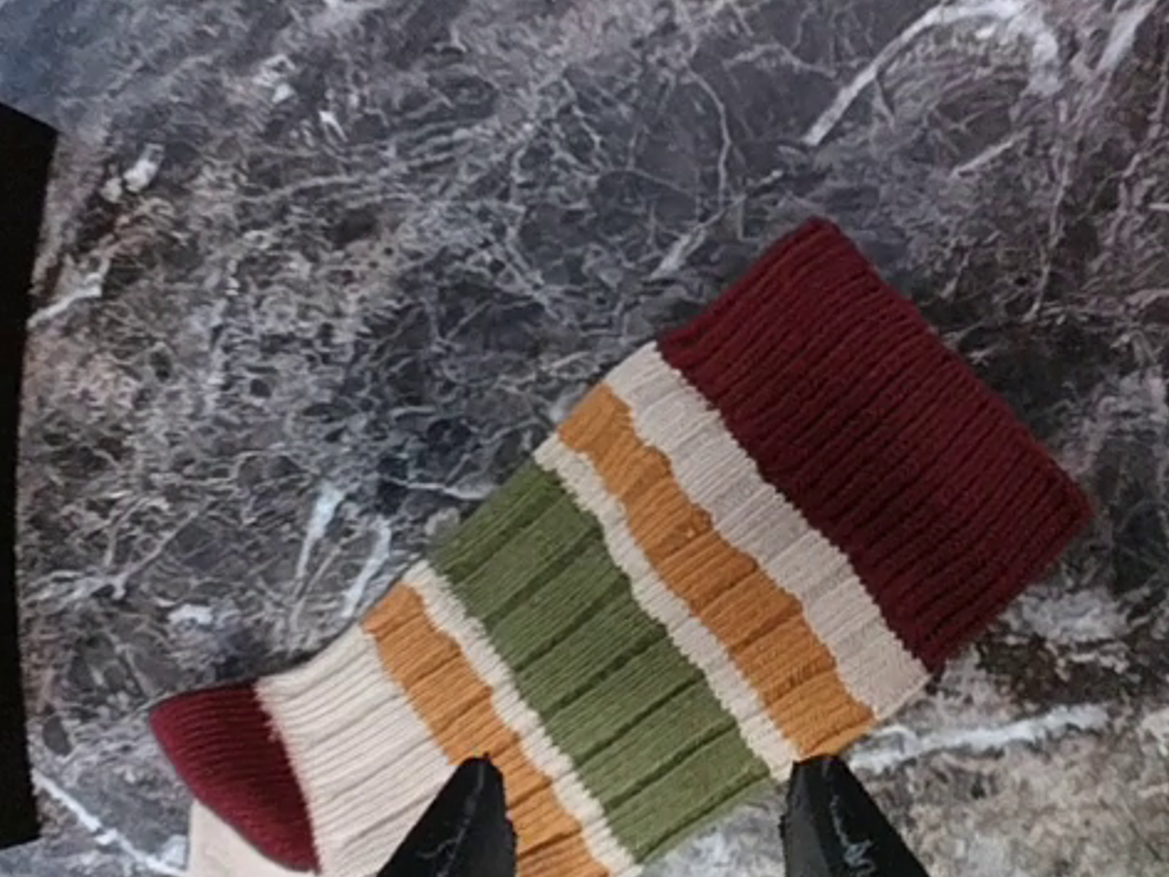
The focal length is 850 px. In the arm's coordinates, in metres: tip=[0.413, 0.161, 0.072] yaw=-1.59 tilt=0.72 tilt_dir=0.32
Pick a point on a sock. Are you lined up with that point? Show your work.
Sock: pixel (672, 543)
Where the gripper would land, going straight down: (731, 728)
Error right in the picture ≈ -0.009 m
Error up in the picture ≈ 0.034 m
Picture right, in the arm's axes = (cos(yaw), sin(yaw)) = (cos(-1.59), sin(-1.59)) = (-0.019, -1.000)
Picture up, in the arm's axes = (-sin(yaw), cos(yaw)) = (1.000, -0.019)
Move = error right · picture right + error up · picture up = -0.009 · (-0.019, -1.000) + 0.034 · (1.000, -0.019) = (0.034, 0.008) m
New position = tip + move = (0.413, 0.161) + (0.034, 0.008) = (0.447, 0.169) m
Distance to move = √(0.034² + 0.008²) = 0.035 m
Lined up (within 0.02 m)? 0.035 ≥ 0.02, so no
